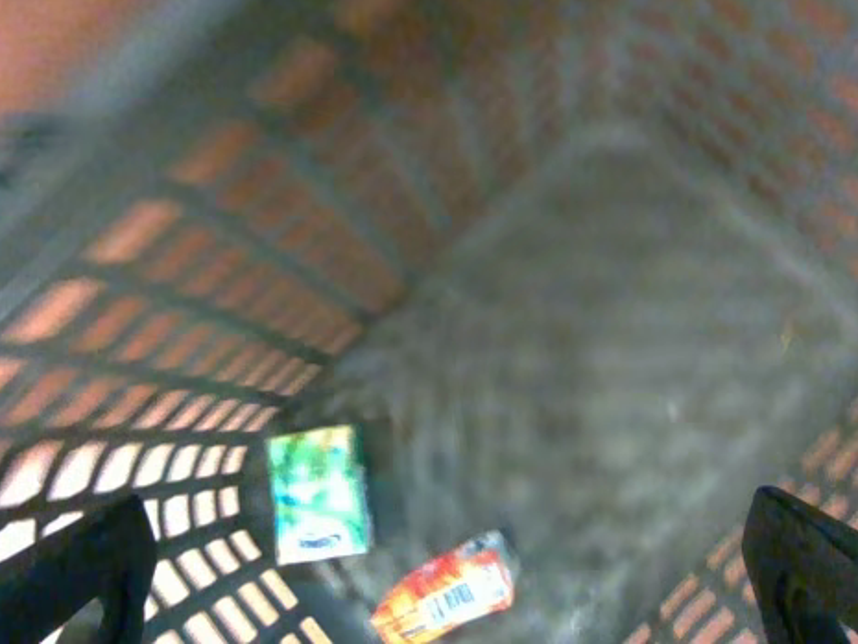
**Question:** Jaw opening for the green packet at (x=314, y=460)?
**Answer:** 5.4 cm.

